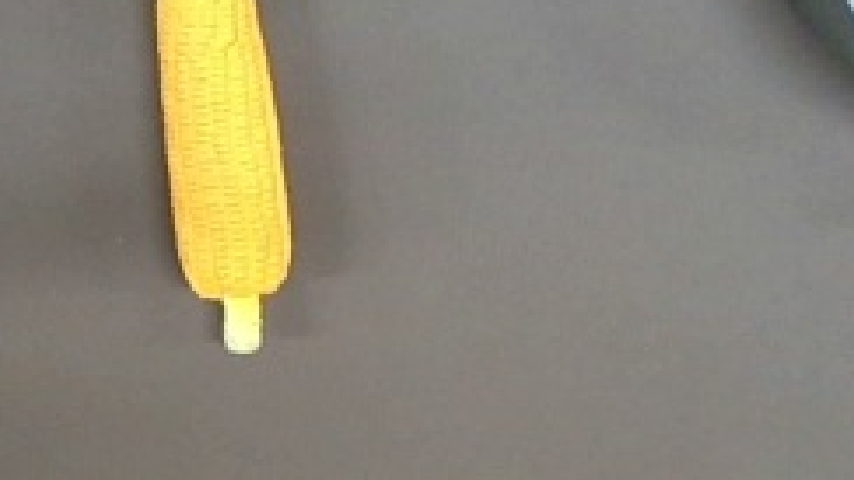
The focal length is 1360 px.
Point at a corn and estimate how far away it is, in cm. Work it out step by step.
Pixel: (218, 96)
Edge pixels: (166, 122), (274, 110)
Apparent span = √((274 − 166)² + (122 − 110)²) = 109 px
Real span ≈ 4.5 cm
Depth = focal length × real span / apparent span = 1360 × 4.5 / 109 = 56.1 cm
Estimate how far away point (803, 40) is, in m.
0.595
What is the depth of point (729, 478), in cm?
64.2
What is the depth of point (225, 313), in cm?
60.3
